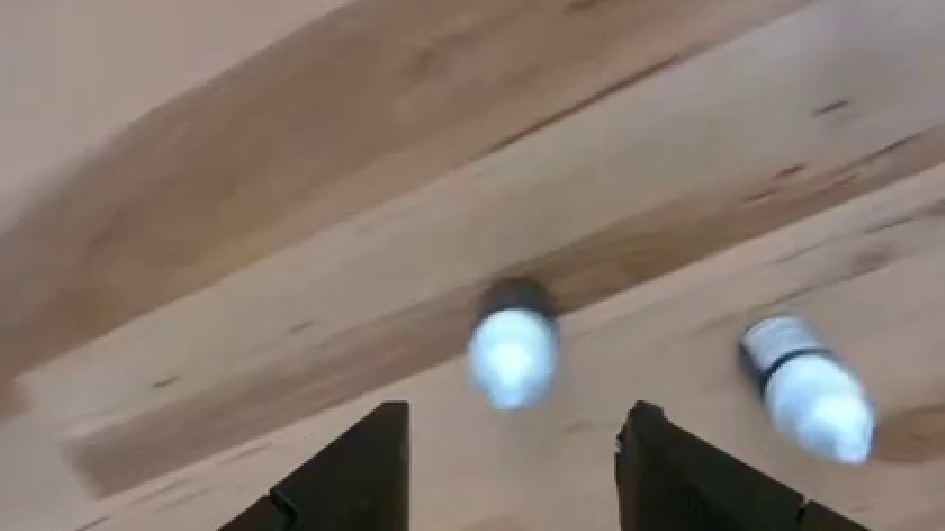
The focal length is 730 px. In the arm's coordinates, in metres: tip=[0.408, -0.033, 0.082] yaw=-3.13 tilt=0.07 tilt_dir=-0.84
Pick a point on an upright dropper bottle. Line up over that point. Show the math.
Upright dropper bottle: at (511, 352)
Spot straight below the gripper: (518, 353)
Gap right in the image ~ -0.001 m
Gap up in the image ~ 0.000 m
Image right, in the arm's axes = (cos(yaw), sin(yaw)) = (cos(-3.13), sin(-3.13)) = (-1.000, -0.012)
Image up, in the arm's axes = (-sin(yaw), cos(yaw)) = (0.012, -1.000)
Move = gap right * image right + gap up * image up = -0.001 * (-1.000, -0.012) + 0.000 * (0.012, -1.000) = (0.001, 0.000) m
Target = tip + move = (0.408, -0.033) + (0.001, 0.000) = (0.409, -0.033) m
Length of the move = sqrt(0.001**2 + 0.000**2) = 0.001 m
Lined up before the move (within 0.02 m)? 0.001 < 0.02, so yes
